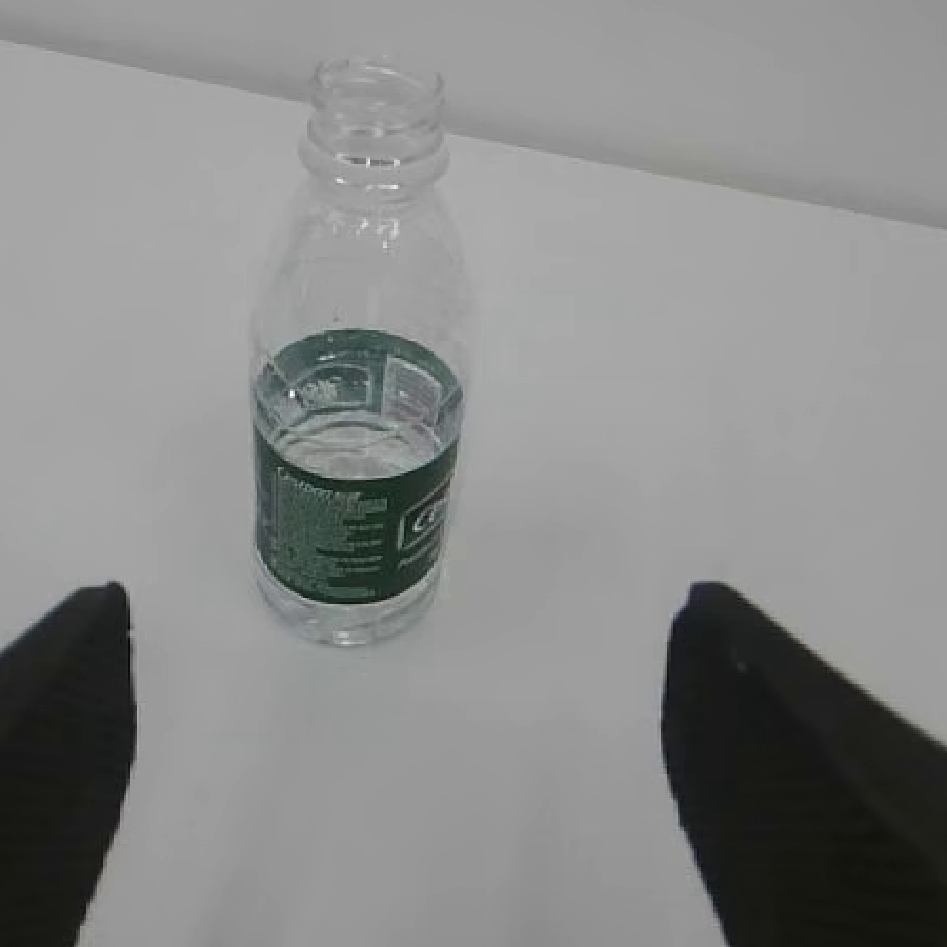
Is the bottle still farther away than 23 centimeters along the line the tool tip is pointing?
=> No
How far sideways must you move the gripper to be aligned with the bottle?
=> Left 0.5 centimeters
